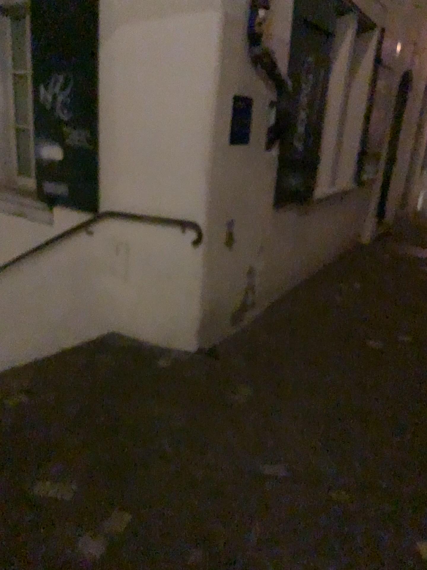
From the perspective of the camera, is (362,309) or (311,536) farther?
(362,309)

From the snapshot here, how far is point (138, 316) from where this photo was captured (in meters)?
3.33

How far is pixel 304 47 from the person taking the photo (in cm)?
344

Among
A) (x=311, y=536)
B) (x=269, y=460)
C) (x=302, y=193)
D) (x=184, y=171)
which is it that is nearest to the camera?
(x=311, y=536)

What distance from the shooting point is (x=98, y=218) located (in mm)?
3365

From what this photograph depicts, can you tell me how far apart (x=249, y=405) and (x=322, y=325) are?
56.6 inches

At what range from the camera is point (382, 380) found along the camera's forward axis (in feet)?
9.98

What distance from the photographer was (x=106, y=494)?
6.34ft

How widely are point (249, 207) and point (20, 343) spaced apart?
2.39m

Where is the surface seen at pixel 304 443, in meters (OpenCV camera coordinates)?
(0.45, 0.80, 2.33)

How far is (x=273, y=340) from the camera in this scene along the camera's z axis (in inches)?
137

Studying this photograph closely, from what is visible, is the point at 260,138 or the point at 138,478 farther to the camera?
the point at 260,138

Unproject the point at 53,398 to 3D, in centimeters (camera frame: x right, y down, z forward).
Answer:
(-87, 65, 263)

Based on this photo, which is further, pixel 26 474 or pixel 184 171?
pixel 184 171

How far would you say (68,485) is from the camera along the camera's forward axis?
197cm

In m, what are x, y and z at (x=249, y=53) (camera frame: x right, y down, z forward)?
(0.21, -1.31, 2.80)

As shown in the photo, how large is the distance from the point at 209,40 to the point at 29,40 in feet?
5.03

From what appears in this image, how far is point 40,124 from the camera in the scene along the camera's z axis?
11.3 ft

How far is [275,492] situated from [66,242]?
242 centimetres

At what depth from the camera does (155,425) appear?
7.87 ft

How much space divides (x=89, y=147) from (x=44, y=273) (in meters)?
1.18

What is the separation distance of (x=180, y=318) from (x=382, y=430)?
1.36m

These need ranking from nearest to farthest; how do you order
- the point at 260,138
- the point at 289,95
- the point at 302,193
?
the point at 260,138 → the point at 289,95 → the point at 302,193
